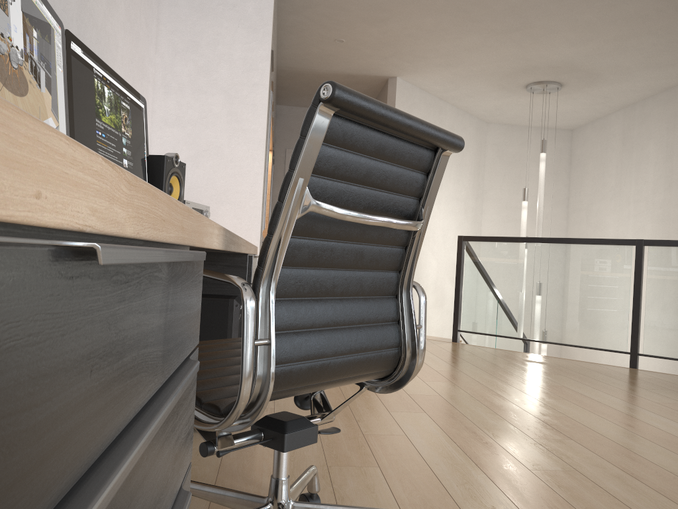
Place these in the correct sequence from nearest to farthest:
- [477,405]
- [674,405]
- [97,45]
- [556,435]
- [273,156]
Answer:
[97,45]
[556,435]
[477,405]
[674,405]
[273,156]

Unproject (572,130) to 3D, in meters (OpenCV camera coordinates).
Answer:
(3.25, -1.72, 8.17)

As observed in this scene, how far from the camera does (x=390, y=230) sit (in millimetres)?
1272

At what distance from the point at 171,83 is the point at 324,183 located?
7.70ft

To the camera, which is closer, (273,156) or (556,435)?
(556,435)

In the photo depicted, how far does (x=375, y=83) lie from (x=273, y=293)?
5.90 meters

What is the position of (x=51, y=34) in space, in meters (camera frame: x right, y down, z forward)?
(-0.70, -0.54, 1.44)

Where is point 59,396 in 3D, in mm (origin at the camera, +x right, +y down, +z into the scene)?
(-127, 64, 266)

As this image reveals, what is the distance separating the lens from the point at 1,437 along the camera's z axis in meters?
0.21

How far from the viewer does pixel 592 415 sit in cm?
295

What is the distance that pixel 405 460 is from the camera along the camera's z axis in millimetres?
2108

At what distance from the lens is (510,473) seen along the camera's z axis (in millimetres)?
2033

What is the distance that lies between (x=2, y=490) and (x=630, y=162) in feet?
24.6

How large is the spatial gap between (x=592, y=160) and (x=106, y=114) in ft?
23.1

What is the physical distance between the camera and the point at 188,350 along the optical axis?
0.68 meters

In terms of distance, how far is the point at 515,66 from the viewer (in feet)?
18.9

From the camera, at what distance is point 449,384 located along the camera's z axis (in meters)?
3.53

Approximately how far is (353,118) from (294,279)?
0.31 m

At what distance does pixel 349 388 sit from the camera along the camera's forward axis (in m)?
3.26

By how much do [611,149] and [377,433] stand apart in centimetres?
607

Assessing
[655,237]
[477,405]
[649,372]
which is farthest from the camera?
[655,237]

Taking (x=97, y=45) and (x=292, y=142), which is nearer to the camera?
(x=97, y=45)

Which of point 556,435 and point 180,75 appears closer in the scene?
point 556,435
